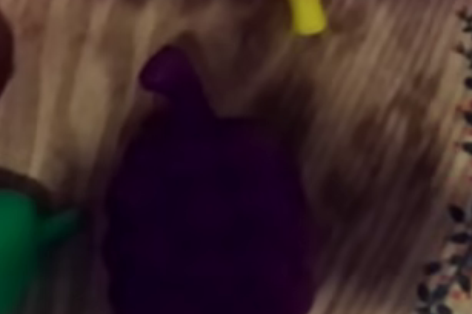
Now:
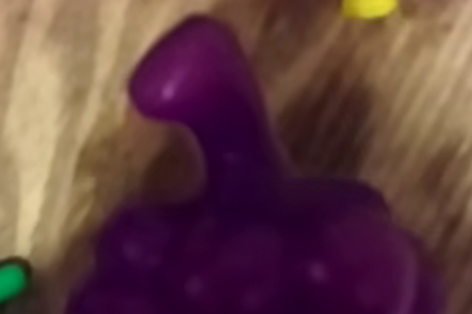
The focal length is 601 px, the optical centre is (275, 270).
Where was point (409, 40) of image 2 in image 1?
[337, 48]
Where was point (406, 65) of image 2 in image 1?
[336, 64]
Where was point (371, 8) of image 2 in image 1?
[309, 28]
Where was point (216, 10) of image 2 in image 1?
[208, 31]
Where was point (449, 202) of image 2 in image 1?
[372, 155]
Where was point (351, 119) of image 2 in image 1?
[301, 101]
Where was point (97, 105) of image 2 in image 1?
[133, 96]
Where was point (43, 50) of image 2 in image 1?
[95, 60]
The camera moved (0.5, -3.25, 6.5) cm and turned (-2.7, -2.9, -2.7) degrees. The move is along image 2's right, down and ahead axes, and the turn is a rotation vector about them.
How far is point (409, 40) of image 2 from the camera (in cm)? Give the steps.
In image 1: (337, 48)
Lens distortion: too large to triangulate
Estimated depth: about 12.7 cm
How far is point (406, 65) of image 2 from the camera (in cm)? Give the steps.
In image 1: (336, 64)
Lens distortion: too large to triangulate
Estimated depth: about 12.9 cm
